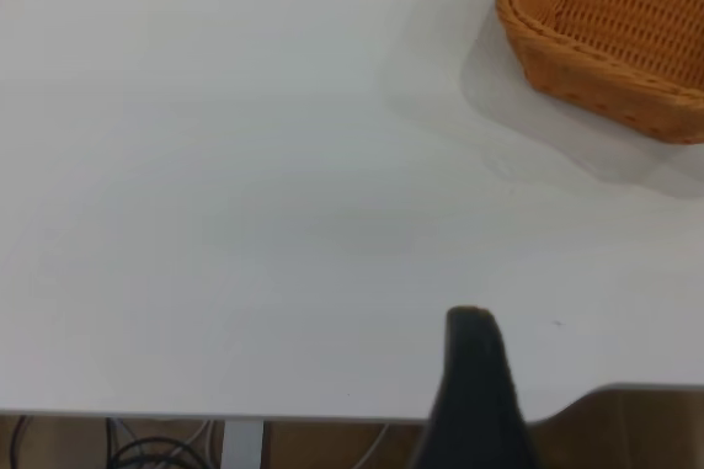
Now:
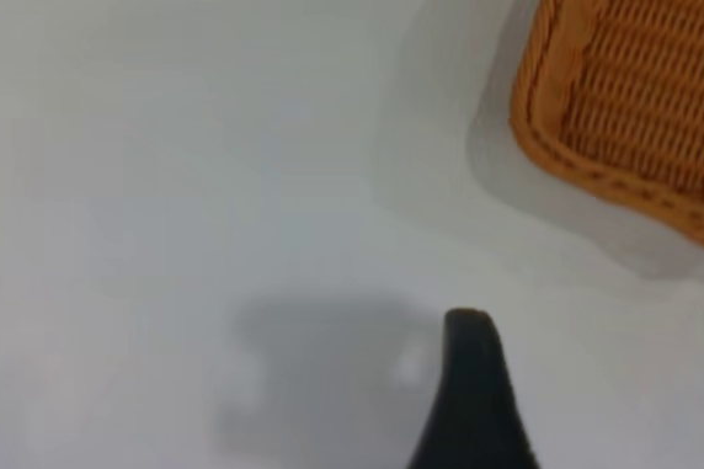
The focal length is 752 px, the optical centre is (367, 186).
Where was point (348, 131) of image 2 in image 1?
[365, 48]
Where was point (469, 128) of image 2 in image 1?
[464, 56]
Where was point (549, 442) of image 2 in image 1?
[514, 298]
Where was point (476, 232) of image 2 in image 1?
[464, 131]
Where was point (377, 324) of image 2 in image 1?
[373, 191]
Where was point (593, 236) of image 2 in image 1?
[562, 144]
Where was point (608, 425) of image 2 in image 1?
[567, 290]
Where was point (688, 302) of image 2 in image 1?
[640, 201]
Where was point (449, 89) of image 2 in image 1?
[451, 27]
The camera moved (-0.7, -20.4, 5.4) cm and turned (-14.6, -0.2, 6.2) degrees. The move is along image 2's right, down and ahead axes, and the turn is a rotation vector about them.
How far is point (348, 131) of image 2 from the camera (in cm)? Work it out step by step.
In image 1: (365, 48)
Lens distortion: small
Corrected for the turn = (365, 48) rotated by (14.6, 0.2, -6.2) degrees = (340, -163)
Shift in y = -163 − 131 = -294 px
Pixels from centre = -163 − 186 = -349 px
Depth = (focal length × move down − pixels from centre × move ahead) / shift = (752 × (-20.4) − (-349) × 5.4) / (-294) = (-15340.8 − (-1884.6)) / (-294) = -13456.2 / (-294) = 45.8 cm
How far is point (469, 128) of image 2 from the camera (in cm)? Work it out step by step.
In image 1: (464, 56)
Lens distortion: small
Corrected for the turn = (464, 56) rotated by (14.6, 0.2, -6.2) degrees = (448, -166)
Shift in y = -166 − 128 = -294 px
Pixels from centre = -166 − 186 = -352 px
Depth = (focal length × move down − pixels from centre × move ahead) / shift = (752 × (-20.4) − (-352) × 5.4) / (-294) = (-15340.8 − (-1900.8)) / (-294) = -13440 / (-294) = 45.7 cm
